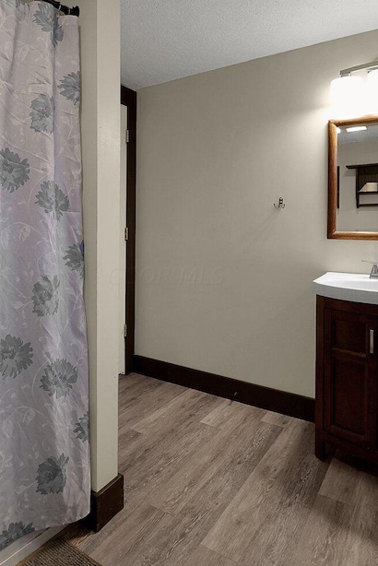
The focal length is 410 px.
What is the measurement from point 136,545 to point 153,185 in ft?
8.30

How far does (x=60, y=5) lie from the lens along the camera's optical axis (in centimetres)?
158

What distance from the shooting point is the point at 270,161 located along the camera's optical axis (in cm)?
281

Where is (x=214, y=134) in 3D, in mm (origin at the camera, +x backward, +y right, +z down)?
(-3029, 183, -1102)

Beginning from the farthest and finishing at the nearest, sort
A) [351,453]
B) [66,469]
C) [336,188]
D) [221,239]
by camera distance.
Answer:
[221,239], [336,188], [351,453], [66,469]

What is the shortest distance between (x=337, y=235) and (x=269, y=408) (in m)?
1.27

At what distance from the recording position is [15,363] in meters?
1.48

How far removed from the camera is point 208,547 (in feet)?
5.48

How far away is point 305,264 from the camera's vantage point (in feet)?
9.01

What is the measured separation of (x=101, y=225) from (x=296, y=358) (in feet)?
5.67

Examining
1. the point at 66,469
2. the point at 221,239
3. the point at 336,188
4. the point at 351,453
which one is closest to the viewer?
the point at 66,469

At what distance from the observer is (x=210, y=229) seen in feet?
10.2

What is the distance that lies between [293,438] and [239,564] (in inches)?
42.2

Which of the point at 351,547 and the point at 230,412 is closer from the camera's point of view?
the point at 351,547

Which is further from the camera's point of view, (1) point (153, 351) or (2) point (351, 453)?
(1) point (153, 351)

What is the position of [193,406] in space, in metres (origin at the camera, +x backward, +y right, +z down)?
(-2.97, 0.02, 0.88)

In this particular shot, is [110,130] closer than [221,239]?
Yes

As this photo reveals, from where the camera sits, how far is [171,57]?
277cm

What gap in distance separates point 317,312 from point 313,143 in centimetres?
112

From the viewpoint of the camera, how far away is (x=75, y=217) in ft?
5.36

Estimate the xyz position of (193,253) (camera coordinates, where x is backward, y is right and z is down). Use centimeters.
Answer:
(-321, 3, -23)

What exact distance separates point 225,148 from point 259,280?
0.99m

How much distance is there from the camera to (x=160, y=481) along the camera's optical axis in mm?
2079
